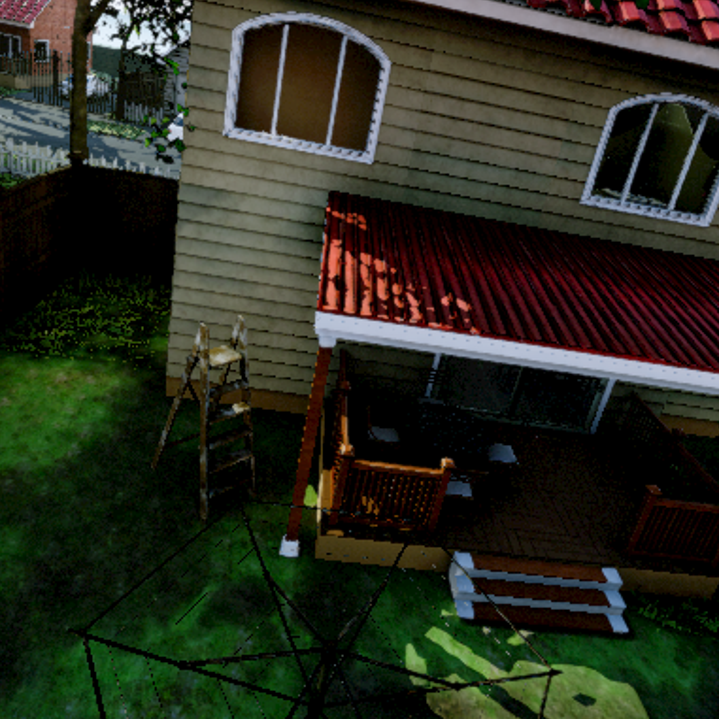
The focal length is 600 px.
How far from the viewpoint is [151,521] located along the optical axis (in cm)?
725

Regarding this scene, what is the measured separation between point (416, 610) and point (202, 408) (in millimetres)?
3236

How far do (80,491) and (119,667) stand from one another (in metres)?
2.45

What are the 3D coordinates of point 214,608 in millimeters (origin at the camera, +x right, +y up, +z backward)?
(-1455, -2486, -6373)

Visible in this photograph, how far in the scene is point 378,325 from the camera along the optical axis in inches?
221

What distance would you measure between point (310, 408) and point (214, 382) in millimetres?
3606

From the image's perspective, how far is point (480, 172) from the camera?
810 centimetres

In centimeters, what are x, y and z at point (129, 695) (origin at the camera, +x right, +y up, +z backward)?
(-196, -284, -548)

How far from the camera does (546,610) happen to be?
23.2ft

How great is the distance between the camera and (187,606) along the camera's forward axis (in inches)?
250

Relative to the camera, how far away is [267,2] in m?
7.09

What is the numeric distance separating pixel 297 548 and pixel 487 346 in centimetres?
337

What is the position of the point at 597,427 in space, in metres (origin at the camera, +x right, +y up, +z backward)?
(3.99, -1.10, -10.11)

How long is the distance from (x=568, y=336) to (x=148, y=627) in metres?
4.97

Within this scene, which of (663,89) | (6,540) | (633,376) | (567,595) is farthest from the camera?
(663,89)

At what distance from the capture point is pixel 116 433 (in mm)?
8552

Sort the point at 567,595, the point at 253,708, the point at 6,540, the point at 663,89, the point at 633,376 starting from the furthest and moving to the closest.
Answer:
1. the point at 663,89
2. the point at 567,595
3. the point at 6,540
4. the point at 633,376
5. the point at 253,708

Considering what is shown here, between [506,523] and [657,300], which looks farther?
[506,523]

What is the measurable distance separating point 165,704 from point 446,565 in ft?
10.8

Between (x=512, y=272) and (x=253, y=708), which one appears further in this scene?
(x=512, y=272)

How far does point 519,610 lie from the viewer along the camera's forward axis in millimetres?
7008

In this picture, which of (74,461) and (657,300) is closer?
(657,300)

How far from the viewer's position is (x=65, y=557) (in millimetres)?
6601
